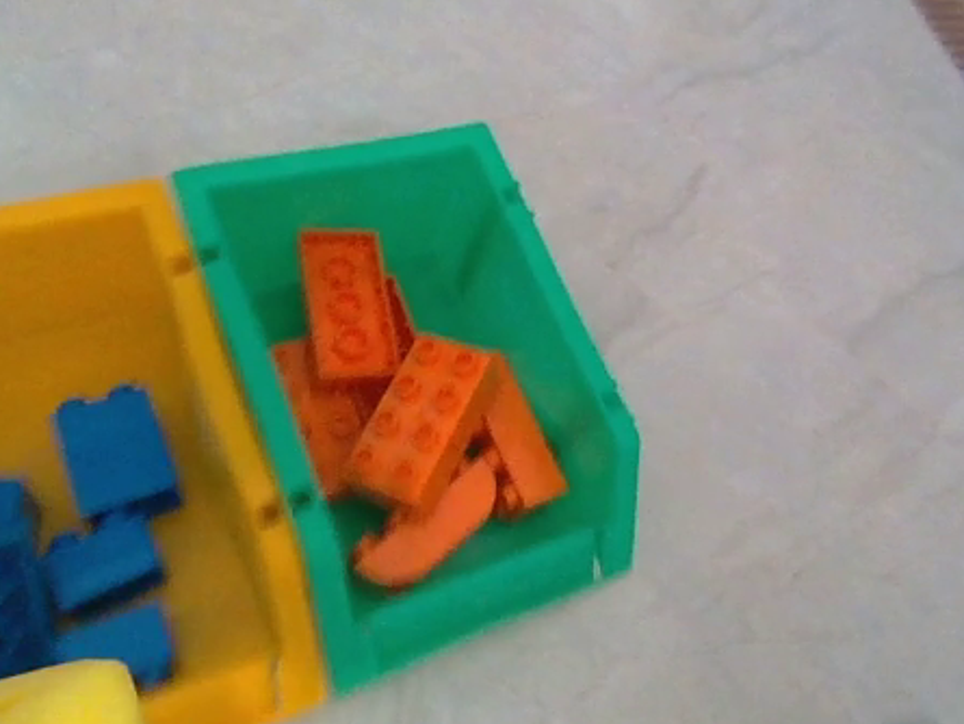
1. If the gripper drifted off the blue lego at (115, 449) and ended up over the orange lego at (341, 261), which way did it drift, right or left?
Right
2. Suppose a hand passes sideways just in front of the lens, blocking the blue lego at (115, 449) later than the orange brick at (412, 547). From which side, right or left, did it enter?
Right
